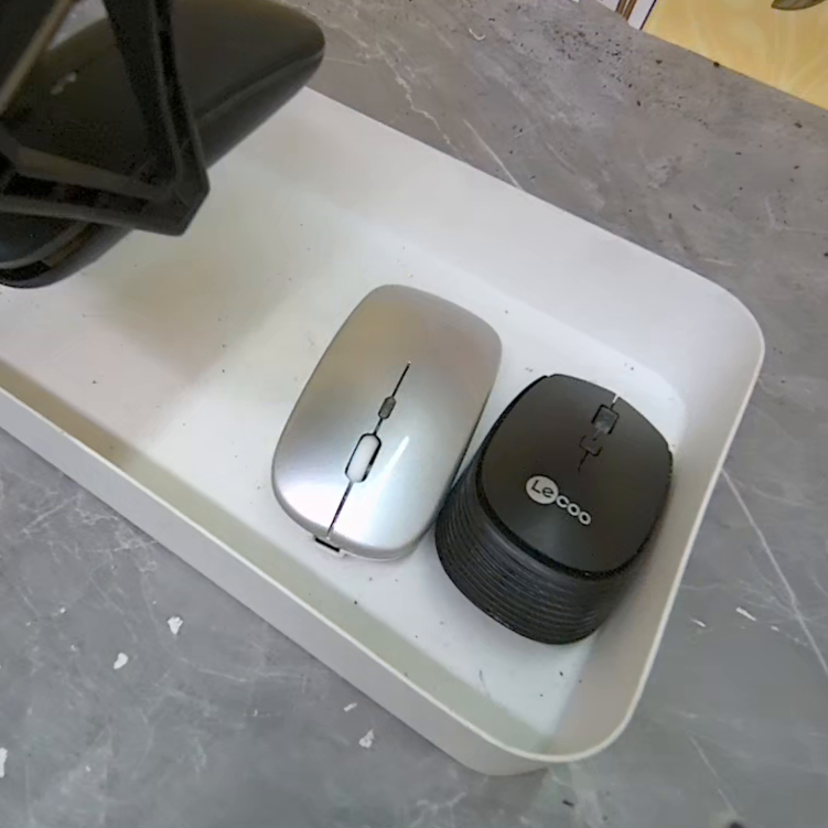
In the camera view, which way is the black mouse at (551, 513) from the silver mouse at (375, 439): left or right?
right
In this gripper camera view, is the silver mouse at (375, 439) narrow enough to fit between fingers that open to 1.4 inches? Reply YES or NO.
NO
